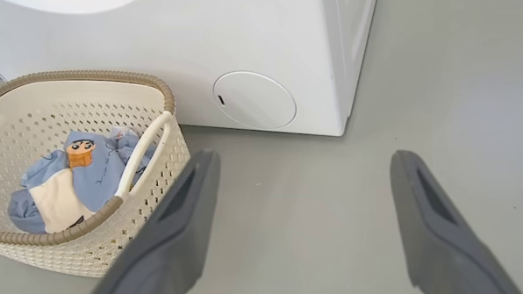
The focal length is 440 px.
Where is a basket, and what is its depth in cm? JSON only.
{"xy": [47, 103], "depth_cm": 58.2}
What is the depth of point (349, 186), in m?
0.508
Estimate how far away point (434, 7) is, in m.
0.720
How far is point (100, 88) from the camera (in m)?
0.549
